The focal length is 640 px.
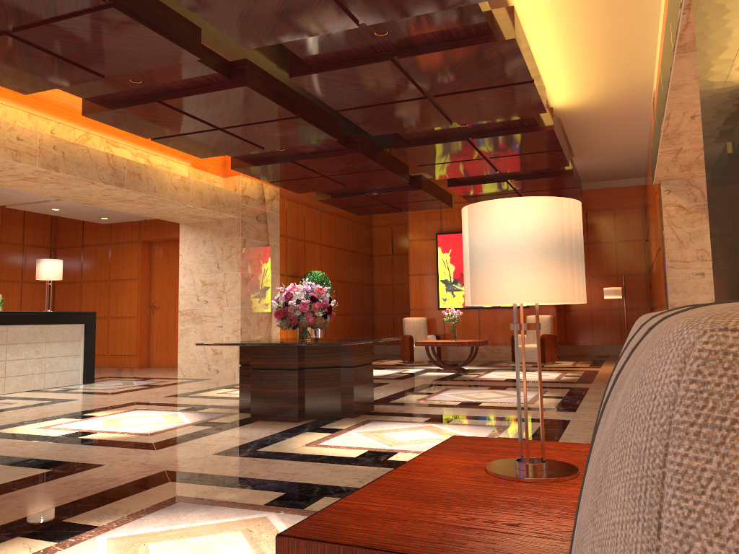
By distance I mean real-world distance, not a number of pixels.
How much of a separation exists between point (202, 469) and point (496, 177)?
8203 millimetres

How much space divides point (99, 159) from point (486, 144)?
5.06m

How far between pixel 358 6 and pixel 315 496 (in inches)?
135

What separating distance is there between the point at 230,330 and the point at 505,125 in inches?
228

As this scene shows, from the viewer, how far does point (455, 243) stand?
14.4 metres

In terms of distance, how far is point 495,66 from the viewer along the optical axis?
19.6 feet

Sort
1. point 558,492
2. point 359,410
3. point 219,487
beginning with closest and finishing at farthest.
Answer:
point 558,492, point 219,487, point 359,410

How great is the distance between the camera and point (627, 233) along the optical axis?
15137mm

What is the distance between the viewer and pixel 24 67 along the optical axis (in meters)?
5.80

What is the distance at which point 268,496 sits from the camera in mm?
3499

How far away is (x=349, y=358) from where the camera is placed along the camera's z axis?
6281 millimetres

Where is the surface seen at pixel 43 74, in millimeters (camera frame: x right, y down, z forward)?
(-3044, -1652, 5975)

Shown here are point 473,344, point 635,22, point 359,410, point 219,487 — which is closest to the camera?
point 219,487

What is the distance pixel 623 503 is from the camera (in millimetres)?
260

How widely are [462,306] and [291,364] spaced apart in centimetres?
858

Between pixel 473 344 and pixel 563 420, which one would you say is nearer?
pixel 563 420

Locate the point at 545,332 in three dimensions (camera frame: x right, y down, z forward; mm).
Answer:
(3553, 1648, 12928)

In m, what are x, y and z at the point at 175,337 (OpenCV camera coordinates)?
(-4.07, 1.80, 13.42)

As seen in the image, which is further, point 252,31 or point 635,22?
point 635,22

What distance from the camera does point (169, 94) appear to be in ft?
22.0

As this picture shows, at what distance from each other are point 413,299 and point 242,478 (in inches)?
431

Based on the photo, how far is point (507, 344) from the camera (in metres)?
13.8

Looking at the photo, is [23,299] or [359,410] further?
[23,299]
